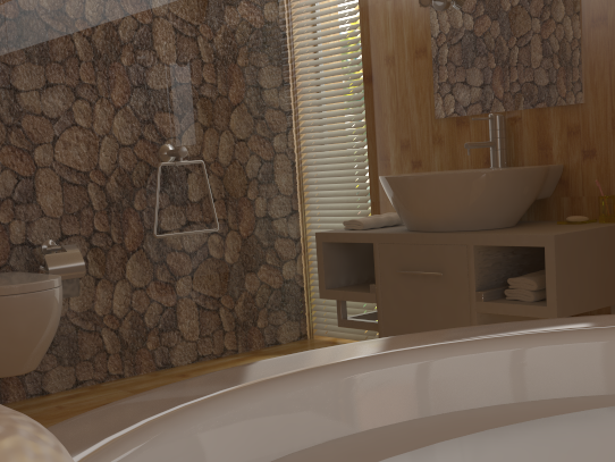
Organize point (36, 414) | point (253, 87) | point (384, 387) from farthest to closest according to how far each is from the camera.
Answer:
point (253, 87)
point (36, 414)
point (384, 387)

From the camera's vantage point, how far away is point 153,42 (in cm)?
427

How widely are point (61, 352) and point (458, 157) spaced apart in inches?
69.7

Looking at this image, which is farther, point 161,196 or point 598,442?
point 161,196

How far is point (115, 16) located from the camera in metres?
4.15

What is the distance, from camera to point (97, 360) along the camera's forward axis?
409 cm

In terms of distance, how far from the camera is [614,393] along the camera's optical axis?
824 mm

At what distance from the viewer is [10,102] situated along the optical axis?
3.86 meters

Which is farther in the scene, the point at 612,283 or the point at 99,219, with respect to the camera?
the point at 99,219

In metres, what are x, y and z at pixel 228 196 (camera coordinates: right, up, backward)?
(-0.35, 0.15, -4.52)

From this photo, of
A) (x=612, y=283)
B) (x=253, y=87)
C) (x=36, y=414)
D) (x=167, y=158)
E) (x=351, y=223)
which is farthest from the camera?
(x=253, y=87)

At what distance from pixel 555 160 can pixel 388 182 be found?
24.4 inches

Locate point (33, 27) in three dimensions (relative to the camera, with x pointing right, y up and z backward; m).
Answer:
(-1.06, 0.78, -3.92)

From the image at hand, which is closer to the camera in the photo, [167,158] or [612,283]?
[612,283]

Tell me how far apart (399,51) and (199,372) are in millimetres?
1586

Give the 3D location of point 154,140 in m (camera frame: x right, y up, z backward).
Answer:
(-0.64, 0.38, -4.27)

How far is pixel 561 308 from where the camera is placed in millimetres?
3175

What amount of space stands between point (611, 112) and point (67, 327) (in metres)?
2.21

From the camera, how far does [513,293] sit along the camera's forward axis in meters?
3.36

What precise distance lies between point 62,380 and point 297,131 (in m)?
1.62

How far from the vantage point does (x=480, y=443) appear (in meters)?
0.80

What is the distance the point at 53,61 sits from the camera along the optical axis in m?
3.97

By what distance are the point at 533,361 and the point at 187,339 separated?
3.65 meters
